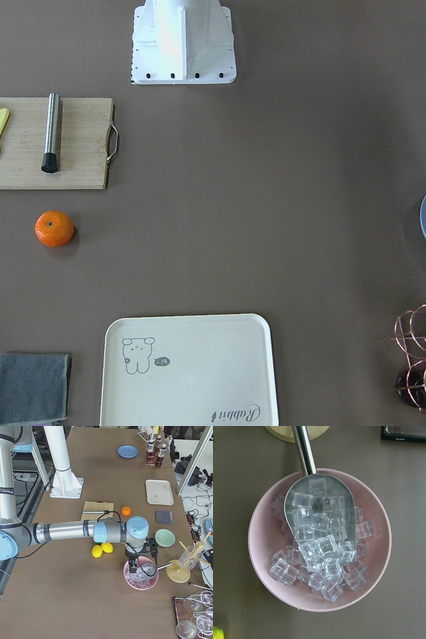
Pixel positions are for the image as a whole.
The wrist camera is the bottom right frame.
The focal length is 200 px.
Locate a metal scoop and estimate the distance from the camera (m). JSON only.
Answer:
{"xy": [303, 453], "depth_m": 0.260}

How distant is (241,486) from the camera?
0.378 metres

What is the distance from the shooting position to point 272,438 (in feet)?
1.257

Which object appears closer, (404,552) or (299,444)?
(299,444)

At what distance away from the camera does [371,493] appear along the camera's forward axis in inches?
11.50

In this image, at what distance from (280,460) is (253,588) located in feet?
0.802

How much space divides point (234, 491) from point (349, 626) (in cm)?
32.9

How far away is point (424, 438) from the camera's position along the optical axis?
38.0 cm

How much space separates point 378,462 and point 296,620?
1.089ft

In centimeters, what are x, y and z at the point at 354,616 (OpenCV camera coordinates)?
(6.4, 15.5, 38.1)

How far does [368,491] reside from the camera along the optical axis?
0.963 feet

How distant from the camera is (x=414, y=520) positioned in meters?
0.390

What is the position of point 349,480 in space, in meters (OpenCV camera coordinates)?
(0.042, -0.074, 0.294)

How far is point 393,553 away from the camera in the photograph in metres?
0.387

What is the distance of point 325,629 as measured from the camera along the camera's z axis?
1.239 ft

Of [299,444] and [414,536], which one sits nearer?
[299,444]

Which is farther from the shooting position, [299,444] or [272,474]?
[272,474]

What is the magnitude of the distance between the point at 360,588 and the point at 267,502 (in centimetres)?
18.5
